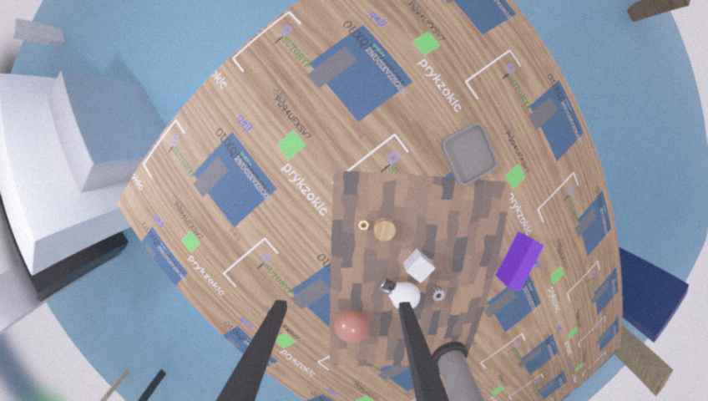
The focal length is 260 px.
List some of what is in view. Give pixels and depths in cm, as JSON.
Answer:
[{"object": "block", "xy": [518, 261], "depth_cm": 42.7}, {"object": "cylinder", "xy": [384, 229], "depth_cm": 43.9}, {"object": "bulb", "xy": [400, 291], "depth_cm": 44.0}, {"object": "cube", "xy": [418, 266], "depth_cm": 43.5}, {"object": "gear", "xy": [437, 292], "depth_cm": 46.5}, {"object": "tray", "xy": [469, 154], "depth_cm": 42.8}]

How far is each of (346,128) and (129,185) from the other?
1.683 feet

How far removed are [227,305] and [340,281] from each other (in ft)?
0.88

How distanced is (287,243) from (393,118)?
0.29m

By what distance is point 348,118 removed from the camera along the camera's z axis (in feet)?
1.38

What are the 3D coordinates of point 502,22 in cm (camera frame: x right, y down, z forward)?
(29.5, -35.4, 37.3)

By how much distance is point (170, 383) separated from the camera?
1.62 m

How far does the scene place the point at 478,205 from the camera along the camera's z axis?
451 millimetres

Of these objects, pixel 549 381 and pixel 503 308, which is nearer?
pixel 503 308

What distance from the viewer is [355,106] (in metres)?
0.42

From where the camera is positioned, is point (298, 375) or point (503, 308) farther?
point (298, 375)

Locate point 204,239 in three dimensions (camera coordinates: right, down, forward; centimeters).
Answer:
(-30.6, 7.9, 46.7)

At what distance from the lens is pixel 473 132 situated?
0.42m

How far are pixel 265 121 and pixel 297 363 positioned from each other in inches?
21.45

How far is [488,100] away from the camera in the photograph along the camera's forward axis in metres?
0.41

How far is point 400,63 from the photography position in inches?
15.70

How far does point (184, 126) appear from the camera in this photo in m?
0.42

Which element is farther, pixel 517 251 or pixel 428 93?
pixel 517 251
